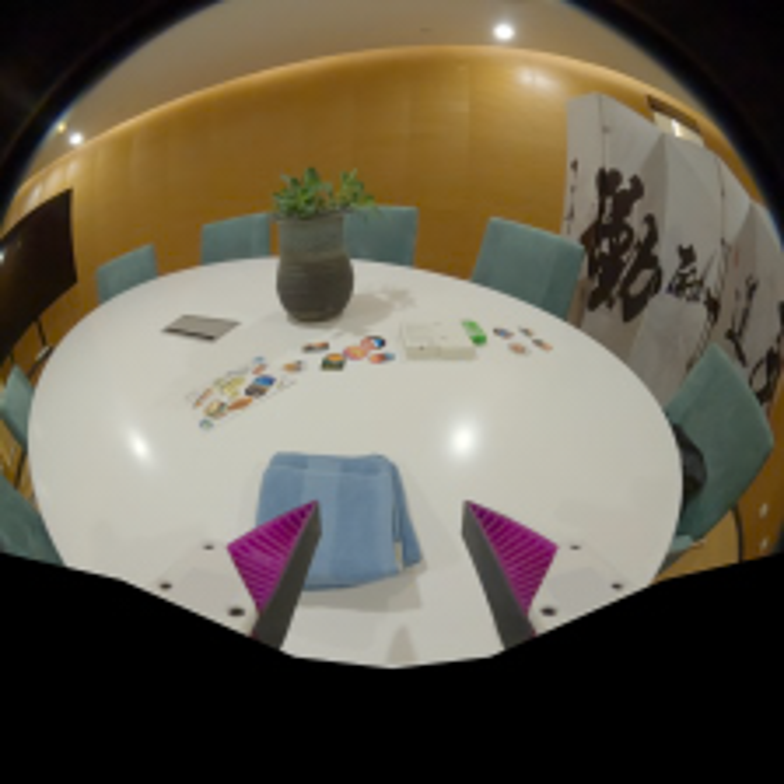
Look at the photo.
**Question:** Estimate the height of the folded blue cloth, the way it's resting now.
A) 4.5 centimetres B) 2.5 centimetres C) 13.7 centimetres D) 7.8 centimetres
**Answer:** A

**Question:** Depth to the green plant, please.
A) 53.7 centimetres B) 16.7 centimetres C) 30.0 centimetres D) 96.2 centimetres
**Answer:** A

